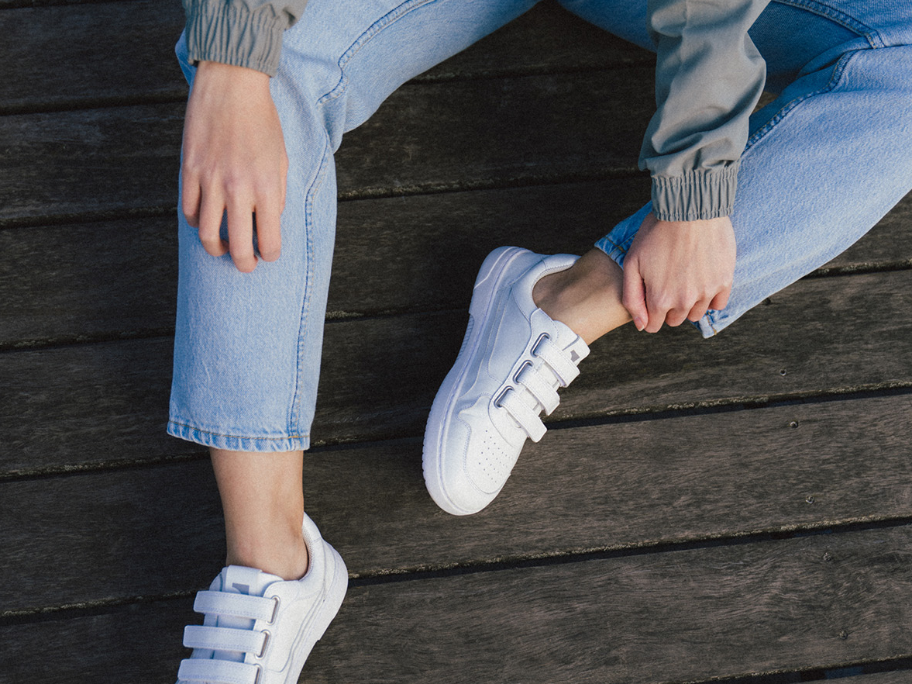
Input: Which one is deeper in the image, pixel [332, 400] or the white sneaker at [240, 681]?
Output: pixel [332, 400]
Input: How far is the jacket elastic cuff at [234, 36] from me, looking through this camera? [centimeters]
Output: 86.4 cm
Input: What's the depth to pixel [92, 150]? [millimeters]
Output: 1253 mm
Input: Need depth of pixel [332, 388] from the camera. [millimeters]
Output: 1186 mm
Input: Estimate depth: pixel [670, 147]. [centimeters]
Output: 92.2 cm
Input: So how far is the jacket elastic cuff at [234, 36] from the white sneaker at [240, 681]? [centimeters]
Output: 53.1 cm
